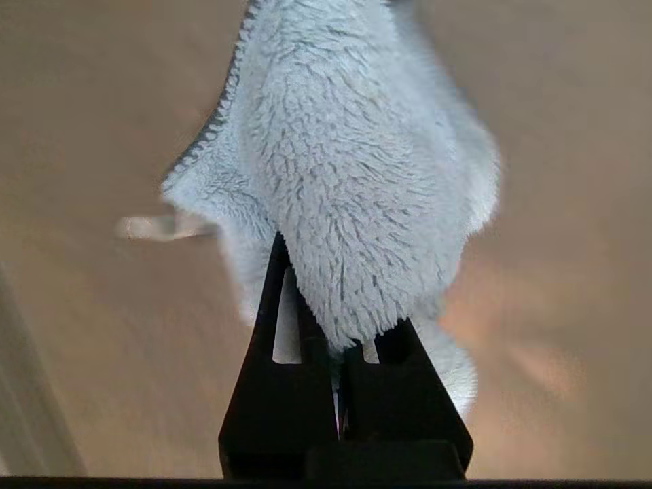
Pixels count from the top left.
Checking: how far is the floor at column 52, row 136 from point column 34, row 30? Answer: I get 5.5 centimeters.
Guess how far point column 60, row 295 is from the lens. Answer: 28.5 centimeters or so.
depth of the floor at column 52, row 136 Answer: Around 24.1 centimeters.
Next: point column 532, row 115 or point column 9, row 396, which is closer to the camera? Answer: Point column 532, row 115, it seems.
